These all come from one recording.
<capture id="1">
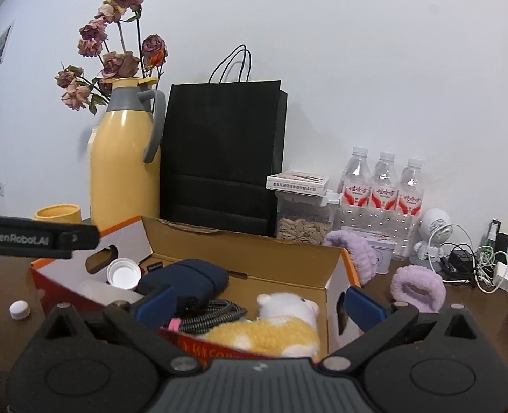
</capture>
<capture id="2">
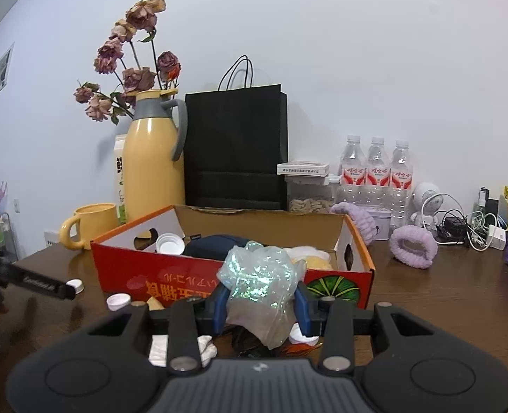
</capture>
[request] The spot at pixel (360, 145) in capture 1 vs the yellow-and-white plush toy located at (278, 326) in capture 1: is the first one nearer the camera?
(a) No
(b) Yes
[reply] a
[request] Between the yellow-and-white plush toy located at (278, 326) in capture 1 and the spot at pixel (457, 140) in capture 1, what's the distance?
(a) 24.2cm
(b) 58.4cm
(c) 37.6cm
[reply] b
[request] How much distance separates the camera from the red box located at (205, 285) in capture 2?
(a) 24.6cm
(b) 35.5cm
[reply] a
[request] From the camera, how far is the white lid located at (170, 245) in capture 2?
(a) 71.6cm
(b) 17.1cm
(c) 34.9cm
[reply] c
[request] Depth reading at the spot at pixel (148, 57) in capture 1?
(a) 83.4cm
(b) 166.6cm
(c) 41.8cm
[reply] c
